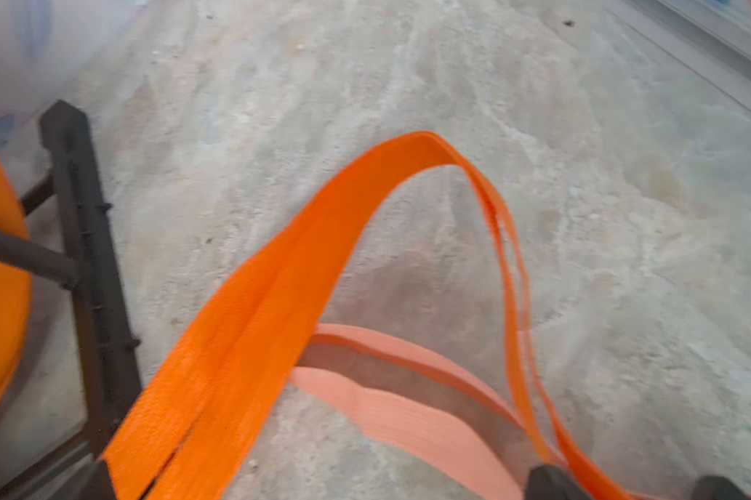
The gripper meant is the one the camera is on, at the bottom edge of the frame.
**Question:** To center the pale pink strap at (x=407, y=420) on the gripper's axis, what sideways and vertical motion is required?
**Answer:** Right: 3.2 centimeters, down: 7.5 centimeters

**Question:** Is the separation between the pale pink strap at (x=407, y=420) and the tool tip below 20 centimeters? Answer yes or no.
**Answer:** Yes

